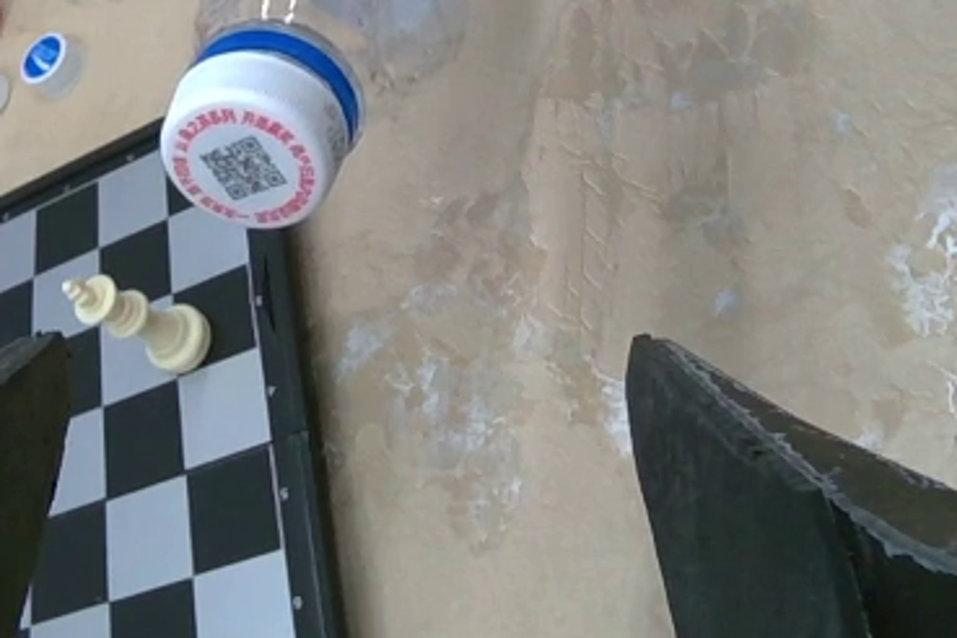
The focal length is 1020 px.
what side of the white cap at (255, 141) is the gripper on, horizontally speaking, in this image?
right

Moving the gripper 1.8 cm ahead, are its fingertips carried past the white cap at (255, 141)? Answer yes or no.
no

